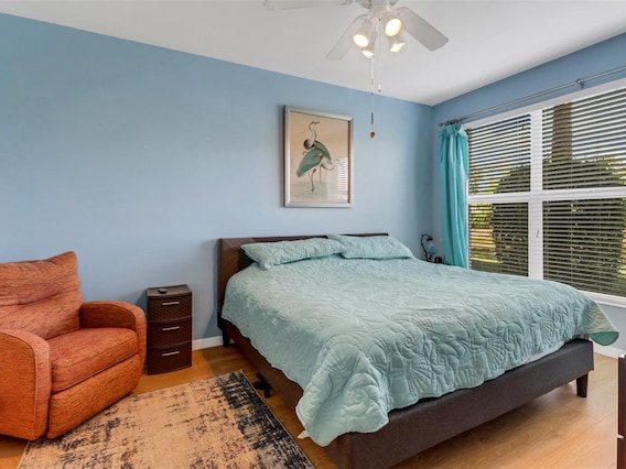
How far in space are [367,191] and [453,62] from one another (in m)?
1.50

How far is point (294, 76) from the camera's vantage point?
328 centimetres

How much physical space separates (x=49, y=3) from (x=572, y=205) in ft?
14.3

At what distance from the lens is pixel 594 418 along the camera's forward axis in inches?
71.0

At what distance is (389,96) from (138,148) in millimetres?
2751

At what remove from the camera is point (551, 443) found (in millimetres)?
1626

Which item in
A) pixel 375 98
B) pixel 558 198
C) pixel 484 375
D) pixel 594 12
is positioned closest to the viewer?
pixel 484 375

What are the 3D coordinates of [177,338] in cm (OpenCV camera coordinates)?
(-103, 79, 252)

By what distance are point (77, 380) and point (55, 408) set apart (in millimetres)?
143

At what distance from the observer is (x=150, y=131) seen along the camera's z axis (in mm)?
2741

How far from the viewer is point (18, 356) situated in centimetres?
161

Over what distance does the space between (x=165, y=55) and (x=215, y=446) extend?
2.90m

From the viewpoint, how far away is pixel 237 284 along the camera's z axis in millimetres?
2592

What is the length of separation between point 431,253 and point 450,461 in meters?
2.93

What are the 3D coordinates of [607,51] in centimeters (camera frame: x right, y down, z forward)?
(240, -149, 260)

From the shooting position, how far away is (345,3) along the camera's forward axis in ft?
6.20

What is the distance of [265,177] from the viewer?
10.5ft

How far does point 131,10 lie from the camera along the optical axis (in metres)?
2.29

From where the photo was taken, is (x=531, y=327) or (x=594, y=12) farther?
(x=594, y=12)

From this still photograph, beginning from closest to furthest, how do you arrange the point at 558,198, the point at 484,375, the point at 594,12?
the point at 484,375 → the point at 594,12 → the point at 558,198

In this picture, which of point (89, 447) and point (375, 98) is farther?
point (375, 98)

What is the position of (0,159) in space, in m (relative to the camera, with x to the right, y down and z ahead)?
(-2.16, -0.52, 2.32)

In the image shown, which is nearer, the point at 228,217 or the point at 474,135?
the point at 228,217
